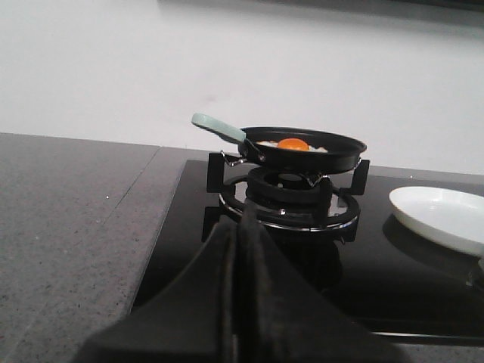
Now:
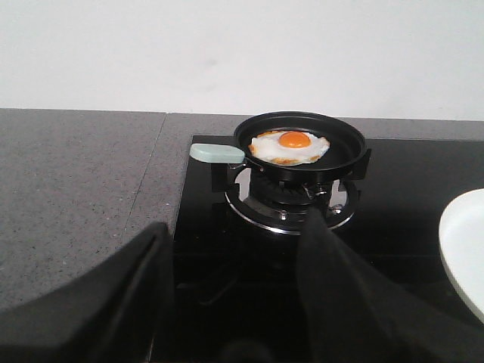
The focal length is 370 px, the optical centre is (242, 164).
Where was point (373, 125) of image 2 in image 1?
hidden
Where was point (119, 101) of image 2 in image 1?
[114, 131]
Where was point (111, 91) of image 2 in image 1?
[107, 120]
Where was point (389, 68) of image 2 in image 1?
[377, 115]
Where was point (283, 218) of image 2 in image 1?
[283, 212]
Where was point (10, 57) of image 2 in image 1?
[12, 80]
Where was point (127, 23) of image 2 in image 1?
[133, 55]
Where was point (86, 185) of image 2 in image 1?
[71, 185]
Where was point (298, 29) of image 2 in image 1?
[292, 72]
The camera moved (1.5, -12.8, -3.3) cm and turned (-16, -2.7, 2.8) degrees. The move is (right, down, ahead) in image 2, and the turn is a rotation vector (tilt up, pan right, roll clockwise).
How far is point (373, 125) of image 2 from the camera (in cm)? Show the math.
In image 1: hidden, so can't triangulate
Depth ≈ 72.4 cm
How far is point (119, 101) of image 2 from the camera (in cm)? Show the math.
In image 1: (114, 131)
Lens distortion: small
With the camera's turn undone = (114, 131) rotated by (16, 2.7, -2.8) degrees = (122, 29)
Parallax in y = 29 - 101 = -72 px
Pixels from centre = 29 - 164 = -135 px
Depth = (focal length · move down - pixels from centre · move ahead) / parallax = (370 · (-12.8) - (-135) · (-3.3)) / (-72) = (-4736 - 445.5) / (-72) = -5181.5 / (-72) = 72.0 cm
